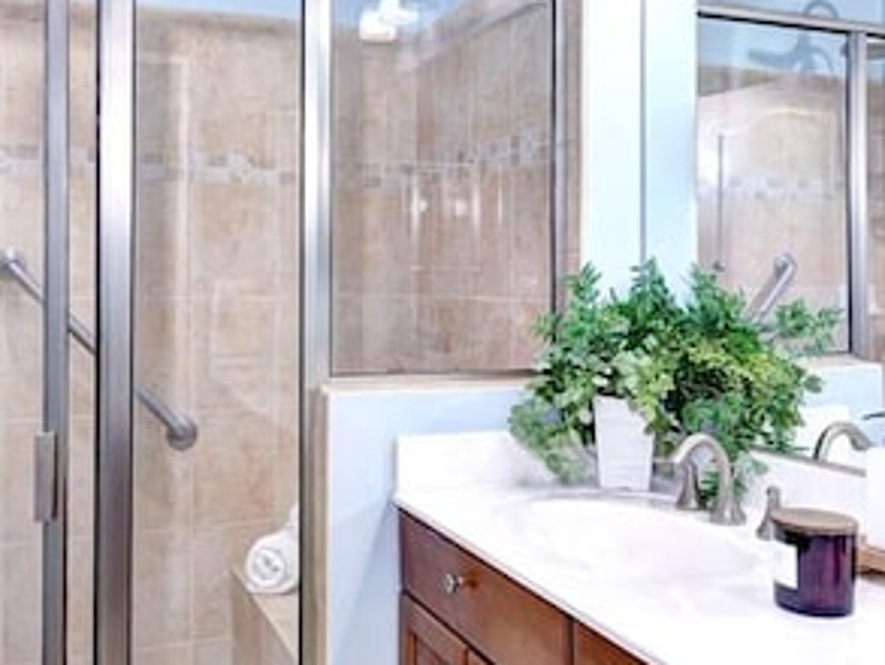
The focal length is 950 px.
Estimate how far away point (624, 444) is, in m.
1.720
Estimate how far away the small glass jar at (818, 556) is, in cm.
110.7
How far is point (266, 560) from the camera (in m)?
1.931
